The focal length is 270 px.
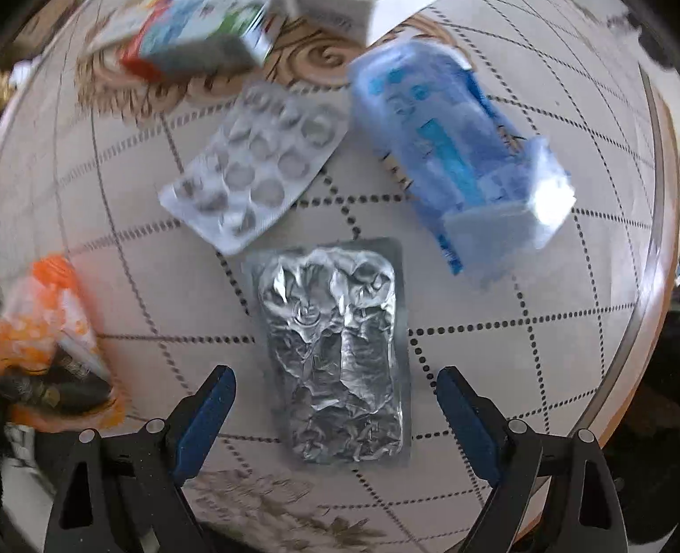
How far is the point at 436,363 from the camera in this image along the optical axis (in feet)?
0.45

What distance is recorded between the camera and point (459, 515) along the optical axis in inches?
5.66

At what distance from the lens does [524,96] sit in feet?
0.38

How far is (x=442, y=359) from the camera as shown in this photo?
137mm

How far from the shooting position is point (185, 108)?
0.439 ft

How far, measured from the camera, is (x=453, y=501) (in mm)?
143

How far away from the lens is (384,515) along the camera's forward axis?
14.7cm

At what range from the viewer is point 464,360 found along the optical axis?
0.450 feet

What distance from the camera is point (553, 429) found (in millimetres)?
132
